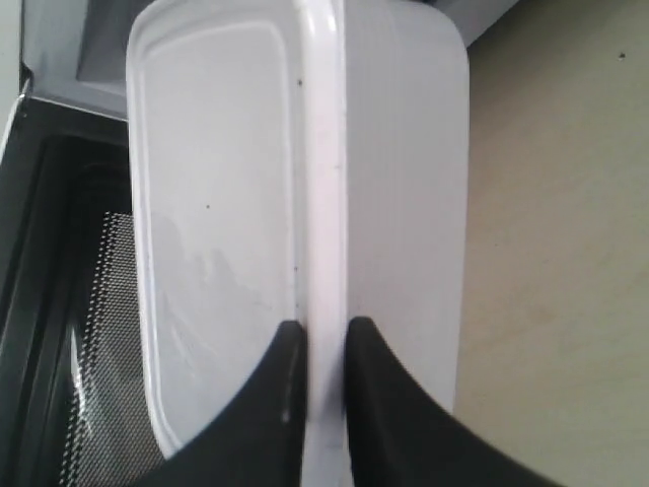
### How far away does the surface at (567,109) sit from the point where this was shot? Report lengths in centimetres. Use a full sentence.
The distance from the camera to the surface at (567,109) is 27.0 centimeters.

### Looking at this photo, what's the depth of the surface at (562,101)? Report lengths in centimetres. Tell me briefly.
The depth of the surface at (562,101) is 27.3 centimeters.

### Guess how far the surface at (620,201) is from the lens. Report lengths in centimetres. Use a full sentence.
Seen from the camera, the surface at (620,201) lies at a depth of 23.2 centimeters.

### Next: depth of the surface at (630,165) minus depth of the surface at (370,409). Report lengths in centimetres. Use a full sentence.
The offset in depth of the surface at (630,165) relative to the surface at (370,409) is 15.3 centimeters.

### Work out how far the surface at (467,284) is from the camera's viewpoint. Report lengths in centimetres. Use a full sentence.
The camera is separated from the surface at (467,284) by 30.3 centimeters.

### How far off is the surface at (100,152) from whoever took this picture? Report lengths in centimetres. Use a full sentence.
The estimated depth of the surface at (100,152) from the camera is 32.9 centimeters.

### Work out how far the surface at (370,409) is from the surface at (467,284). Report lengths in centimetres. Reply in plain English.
Straight-line distance, the surface at (370,409) to the surface at (467,284): 23.9 centimeters.

